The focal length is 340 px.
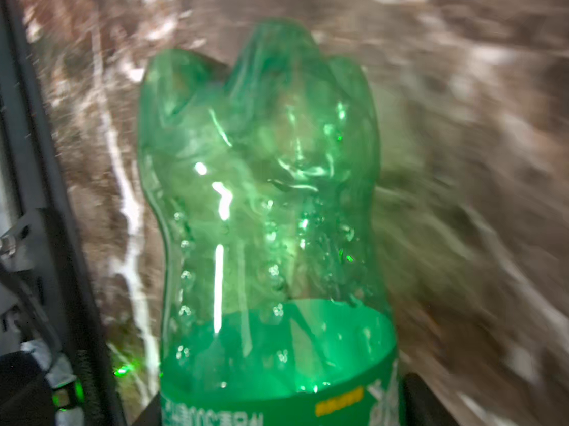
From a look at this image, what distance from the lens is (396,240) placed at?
0.121 metres

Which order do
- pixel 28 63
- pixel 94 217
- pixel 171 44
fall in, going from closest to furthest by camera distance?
pixel 171 44 < pixel 94 217 < pixel 28 63

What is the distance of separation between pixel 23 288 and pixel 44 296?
1.8 centimetres

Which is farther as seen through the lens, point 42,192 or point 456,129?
point 42,192

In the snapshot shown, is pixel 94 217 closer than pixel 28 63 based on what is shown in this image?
Yes

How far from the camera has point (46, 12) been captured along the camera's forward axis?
0.735 ft

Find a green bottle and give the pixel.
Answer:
[263, 219]

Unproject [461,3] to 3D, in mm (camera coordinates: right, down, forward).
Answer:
(61, -67, 113)

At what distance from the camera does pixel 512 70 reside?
0.348 feet

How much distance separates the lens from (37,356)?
176mm

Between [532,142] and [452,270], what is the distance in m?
0.045

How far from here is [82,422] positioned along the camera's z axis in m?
0.179

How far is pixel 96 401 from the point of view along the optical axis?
182 mm

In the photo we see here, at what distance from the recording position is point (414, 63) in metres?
0.120

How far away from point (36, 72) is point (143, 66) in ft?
0.327

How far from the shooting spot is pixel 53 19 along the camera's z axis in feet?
0.722

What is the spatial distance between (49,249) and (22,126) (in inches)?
3.42

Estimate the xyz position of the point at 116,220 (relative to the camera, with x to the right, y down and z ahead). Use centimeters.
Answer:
(-9.0, 0.3, 18.6)
